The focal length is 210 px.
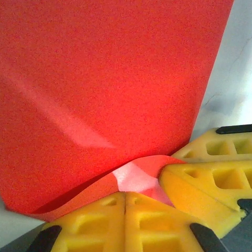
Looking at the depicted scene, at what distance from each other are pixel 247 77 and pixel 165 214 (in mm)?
155

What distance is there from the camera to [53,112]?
0.054 m

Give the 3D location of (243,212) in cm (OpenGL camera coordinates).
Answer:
(4.4, -3.2, -7.7)

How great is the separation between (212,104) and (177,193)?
0.069m

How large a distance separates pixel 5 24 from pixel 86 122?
32mm

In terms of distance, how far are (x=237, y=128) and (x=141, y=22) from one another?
7.9 cm

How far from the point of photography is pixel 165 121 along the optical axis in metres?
0.096

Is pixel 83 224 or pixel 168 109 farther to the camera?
pixel 168 109

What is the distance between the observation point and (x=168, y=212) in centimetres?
7.1

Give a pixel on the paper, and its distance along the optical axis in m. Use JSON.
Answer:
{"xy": [96, 89], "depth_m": 0.062}

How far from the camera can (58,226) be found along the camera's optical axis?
0.207 feet

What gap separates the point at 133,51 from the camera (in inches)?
2.65

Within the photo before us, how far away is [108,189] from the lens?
81 millimetres

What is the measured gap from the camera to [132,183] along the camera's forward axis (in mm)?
91

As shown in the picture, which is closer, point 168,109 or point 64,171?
point 64,171

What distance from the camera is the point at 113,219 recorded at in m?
0.067

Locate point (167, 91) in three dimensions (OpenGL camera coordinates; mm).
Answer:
(18, 15, -89)
